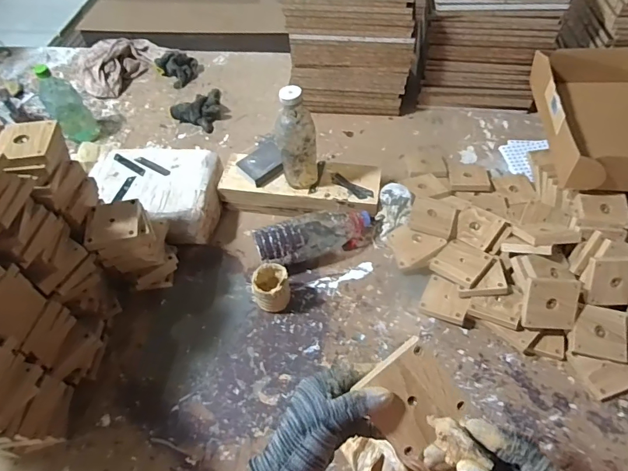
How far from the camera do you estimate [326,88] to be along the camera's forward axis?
1.04 metres

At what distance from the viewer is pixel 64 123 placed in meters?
1.03

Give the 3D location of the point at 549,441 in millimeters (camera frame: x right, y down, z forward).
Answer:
(352, 308, 622)

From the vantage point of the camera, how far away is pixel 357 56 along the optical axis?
0.97 m

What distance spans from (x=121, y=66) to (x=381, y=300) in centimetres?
99.7

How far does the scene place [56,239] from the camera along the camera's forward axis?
61.8 cm

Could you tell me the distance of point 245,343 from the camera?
2.431 feet

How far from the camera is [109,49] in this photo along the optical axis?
1.19 metres

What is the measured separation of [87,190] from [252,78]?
0.66 meters

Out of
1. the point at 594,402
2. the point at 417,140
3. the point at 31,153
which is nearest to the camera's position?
the point at 31,153

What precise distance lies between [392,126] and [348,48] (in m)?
0.23

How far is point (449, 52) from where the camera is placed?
98.7 centimetres

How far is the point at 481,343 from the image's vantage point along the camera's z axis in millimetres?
726

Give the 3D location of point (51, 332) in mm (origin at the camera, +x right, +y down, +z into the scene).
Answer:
(-387, 143, 613)

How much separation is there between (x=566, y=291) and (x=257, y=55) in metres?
1.03

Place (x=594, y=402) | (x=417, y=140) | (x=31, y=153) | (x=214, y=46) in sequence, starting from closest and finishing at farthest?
(x=31, y=153)
(x=594, y=402)
(x=417, y=140)
(x=214, y=46)

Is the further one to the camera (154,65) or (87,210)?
(154,65)

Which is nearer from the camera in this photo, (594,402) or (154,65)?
(594,402)

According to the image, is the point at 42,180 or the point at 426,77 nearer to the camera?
the point at 42,180

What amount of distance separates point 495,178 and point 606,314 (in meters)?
0.37

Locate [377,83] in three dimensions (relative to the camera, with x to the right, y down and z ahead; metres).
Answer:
(0.155, -0.372, 1.017)

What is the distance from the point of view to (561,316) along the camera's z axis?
68.9 cm

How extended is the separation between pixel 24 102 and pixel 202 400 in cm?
99.4
